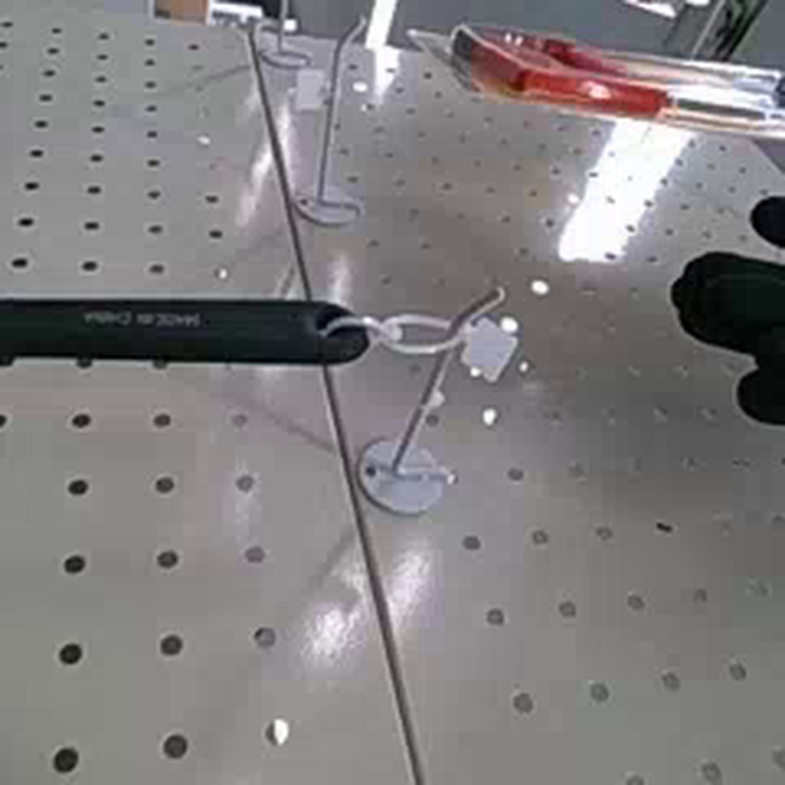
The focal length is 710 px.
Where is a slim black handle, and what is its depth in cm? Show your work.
Location: (174, 331)
Edge pixels: (158, 302), (158, 358)
Span in pixels = 358 − 302 = 56 px
Real span ≈ 1.5 cm
Depth = focal length × real span / span in pixels = 710 × 1.5 / 56 = 19.0 cm
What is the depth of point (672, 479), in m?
0.307
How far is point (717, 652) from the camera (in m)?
0.255
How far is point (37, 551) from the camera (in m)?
0.225
